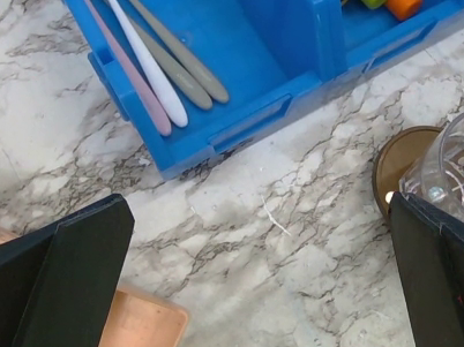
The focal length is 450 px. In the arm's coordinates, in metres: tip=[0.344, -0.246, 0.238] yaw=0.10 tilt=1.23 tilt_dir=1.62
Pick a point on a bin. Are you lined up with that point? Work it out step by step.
Bin: at (300, 14)
Going straight down, the gripper lands at: (231, 267)
Gap right in the image: about 0.041 m
Gap up in the image: about 0.167 m
Image right, in the arm's axes = (cos(yaw), sin(yaw)) = (cos(0.10), sin(0.10)) = (0.995, 0.100)
Image up, in the arm's axes = (-sin(yaw), cos(yaw)) = (-0.100, 0.995)
Move = gap right * image right + gap up * image up = 0.041 * (0.995, 0.100) + 0.167 * (-0.100, 0.995) = (0.024, 0.170) m
Goal = tip + move = (0.344, -0.246) + (0.024, 0.170) = (0.368, -0.076) m
Length of the move = sqrt(0.024^2 + 0.170^2) = 0.172 m
Lined up (within 0.02 m)? 0.172 >= 0.02, so no
